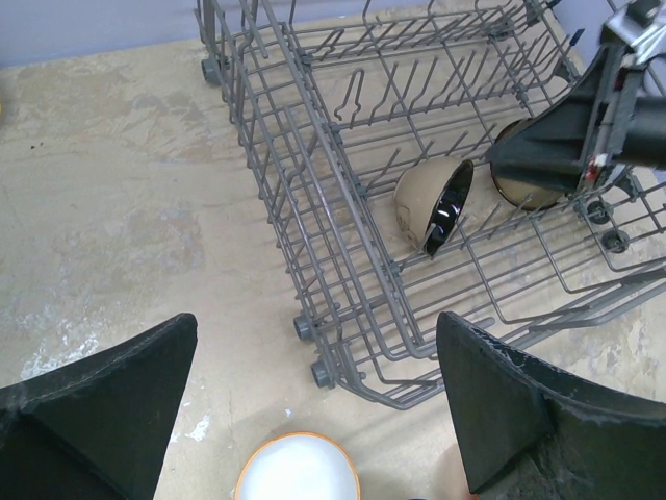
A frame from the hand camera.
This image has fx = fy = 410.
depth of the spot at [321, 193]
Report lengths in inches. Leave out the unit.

12

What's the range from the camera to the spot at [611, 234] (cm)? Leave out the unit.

58

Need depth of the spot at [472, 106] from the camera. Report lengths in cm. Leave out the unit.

59

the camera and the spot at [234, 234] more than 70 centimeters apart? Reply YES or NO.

NO.

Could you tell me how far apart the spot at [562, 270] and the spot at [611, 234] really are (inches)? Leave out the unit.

4

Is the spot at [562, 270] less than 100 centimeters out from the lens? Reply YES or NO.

YES.

